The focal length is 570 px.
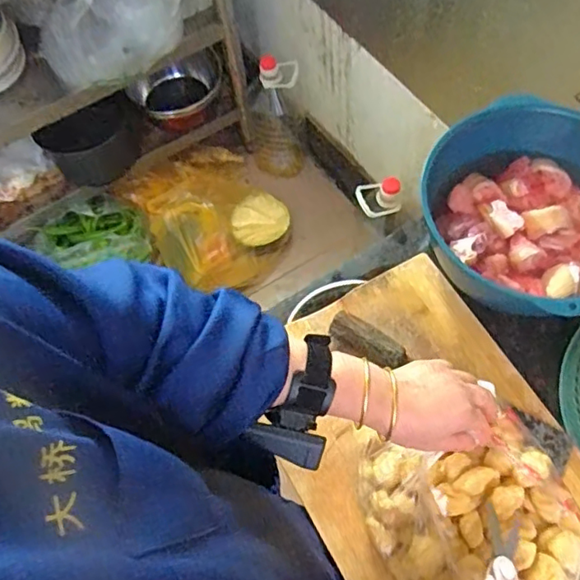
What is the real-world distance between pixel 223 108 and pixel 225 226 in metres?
0.416

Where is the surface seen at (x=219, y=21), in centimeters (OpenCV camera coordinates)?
(-17.1, -66.7, 152.1)

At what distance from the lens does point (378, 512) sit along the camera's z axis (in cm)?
52.5

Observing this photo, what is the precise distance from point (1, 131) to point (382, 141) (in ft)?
3.052

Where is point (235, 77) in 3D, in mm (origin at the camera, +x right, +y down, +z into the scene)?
(-147, -598, 1710)

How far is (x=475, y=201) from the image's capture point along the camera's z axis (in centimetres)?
71.4

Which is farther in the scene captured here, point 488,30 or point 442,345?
point 488,30

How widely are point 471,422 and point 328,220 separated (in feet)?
4.740

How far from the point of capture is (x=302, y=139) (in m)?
1.785

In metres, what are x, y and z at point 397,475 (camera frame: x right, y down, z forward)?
(0.105, 0.179, 0.528)

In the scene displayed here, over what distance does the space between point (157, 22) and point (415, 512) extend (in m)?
1.261

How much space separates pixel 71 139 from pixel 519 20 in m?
1.159

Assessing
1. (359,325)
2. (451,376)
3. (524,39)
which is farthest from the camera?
(524,39)

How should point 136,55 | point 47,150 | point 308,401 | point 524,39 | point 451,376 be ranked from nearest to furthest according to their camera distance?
point 308,401 → point 451,376 → point 524,39 → point 136,55 → point 47,150

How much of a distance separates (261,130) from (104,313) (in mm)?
1531

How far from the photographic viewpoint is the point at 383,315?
0.685 meters

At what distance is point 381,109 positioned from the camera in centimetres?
147.7

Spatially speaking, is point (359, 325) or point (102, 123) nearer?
point (359, 325)

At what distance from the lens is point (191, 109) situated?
1.593m

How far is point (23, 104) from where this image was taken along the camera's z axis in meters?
1.422

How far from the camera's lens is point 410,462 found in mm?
526

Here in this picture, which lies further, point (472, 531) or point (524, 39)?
point (524, 39)

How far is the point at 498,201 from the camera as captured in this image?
2.311 feet
